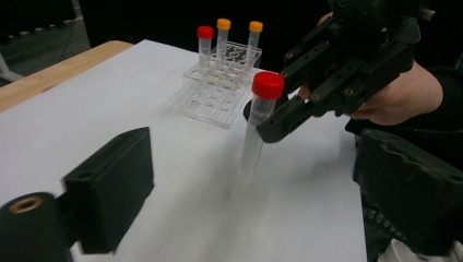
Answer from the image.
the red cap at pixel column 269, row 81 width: 0.020 m
